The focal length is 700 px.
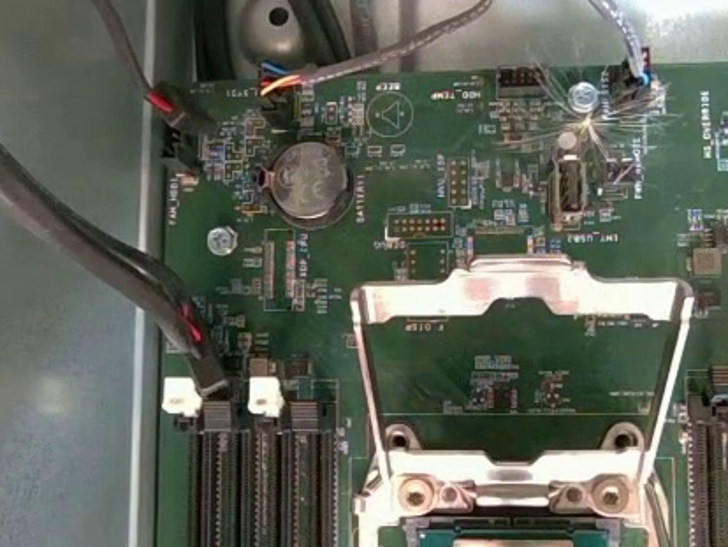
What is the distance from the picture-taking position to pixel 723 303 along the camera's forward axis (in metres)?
0.16

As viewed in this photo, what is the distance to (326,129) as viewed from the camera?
18.9cm

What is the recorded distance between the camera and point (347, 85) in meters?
0.19

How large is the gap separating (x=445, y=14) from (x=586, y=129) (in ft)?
0.19

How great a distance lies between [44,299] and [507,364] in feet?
0.34

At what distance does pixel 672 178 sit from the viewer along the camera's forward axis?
17.1 centimetres

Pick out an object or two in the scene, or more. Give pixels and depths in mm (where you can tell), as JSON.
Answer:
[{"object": "cpu cover", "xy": [521, 291]}, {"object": "green board", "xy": [451, 157], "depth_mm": 182}, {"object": "round coin battery", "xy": [312, 180], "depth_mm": 182}]

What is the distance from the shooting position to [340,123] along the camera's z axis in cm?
18.9

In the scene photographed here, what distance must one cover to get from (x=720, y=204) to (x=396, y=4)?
0.11 m

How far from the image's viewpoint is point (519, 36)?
19.8 cm

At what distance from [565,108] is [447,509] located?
10.4 centimetres

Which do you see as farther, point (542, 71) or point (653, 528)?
point (542, 71)

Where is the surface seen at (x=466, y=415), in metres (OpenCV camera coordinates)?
(0.026, 0.035, 0.171)

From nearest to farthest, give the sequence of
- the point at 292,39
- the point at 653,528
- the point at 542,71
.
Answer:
the point at 653,528 → the point at 542,71 → the point at 292,39

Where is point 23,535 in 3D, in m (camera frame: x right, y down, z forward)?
(-0.064, 0.050, 0.136)

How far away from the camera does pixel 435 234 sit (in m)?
0.18

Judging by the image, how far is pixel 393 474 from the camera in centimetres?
16.7

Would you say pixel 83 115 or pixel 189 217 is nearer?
pixel 83 115
